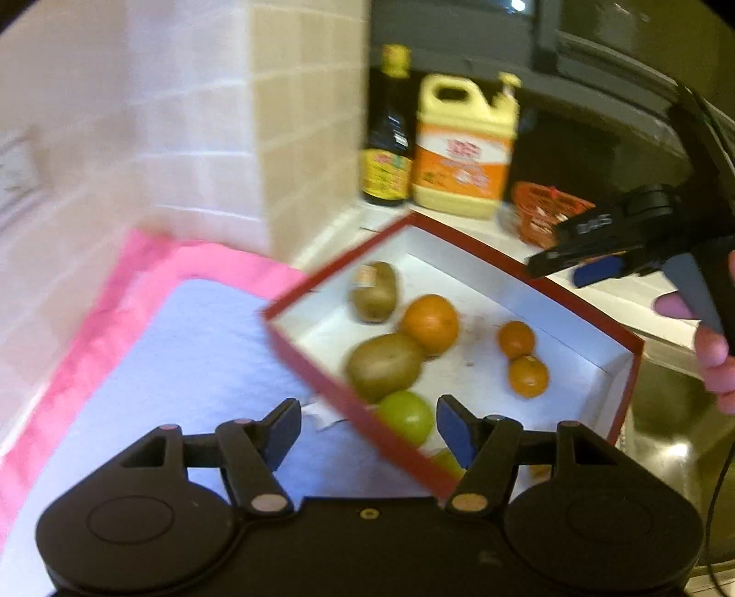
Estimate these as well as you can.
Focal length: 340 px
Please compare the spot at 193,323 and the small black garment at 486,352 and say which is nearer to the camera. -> Not in view
How much extra depth does the spot at 323,117 have over the green fruit at 405,414? Use millimetres. -> About 118 millimetres
From the camera, how far is the pink-edged pale blue cloth at 184,349? Use millimetres. -> About 339 millimetres
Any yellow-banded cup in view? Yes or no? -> No
